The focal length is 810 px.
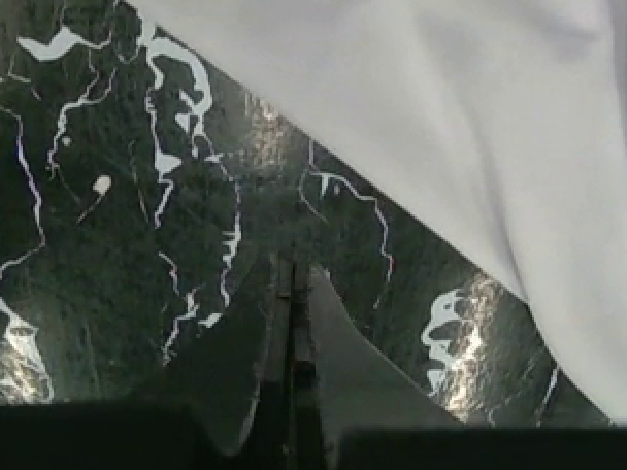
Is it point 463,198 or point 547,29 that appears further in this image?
point 463,198

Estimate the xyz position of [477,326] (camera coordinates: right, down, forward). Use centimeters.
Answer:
(6.4, 3.5, 32.0)

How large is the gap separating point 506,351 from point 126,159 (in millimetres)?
176

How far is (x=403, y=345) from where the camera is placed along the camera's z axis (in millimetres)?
318

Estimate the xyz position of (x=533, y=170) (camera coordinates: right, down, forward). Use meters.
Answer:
(0.075, -0.022, 0.273)

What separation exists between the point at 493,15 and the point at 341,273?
105mm

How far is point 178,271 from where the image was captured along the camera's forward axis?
0.274m

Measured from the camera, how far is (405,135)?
0.835 feet

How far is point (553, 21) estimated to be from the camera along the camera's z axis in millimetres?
240

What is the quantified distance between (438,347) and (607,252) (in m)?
0.075

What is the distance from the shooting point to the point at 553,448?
0.035 metres

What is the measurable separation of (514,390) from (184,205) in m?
0.173

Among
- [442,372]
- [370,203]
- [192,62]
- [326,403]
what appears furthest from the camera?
[442,372]

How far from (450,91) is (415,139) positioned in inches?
0.75

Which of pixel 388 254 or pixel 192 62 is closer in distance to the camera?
pixel 192 62

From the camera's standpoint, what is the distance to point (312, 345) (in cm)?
10.0

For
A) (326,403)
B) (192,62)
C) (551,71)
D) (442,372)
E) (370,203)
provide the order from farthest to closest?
(442,372), (370,203), (551,71), (192,62), (326,403)

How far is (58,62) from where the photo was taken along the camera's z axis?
22.1 centimetres

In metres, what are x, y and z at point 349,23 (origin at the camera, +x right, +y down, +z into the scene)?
(0.011, -0.061, 0.229)

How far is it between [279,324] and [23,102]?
15.0 cm

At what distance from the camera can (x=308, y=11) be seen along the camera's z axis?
0.225 m

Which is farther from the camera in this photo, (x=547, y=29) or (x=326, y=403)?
(x=547, y=29)

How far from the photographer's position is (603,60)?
25.2 centimetres
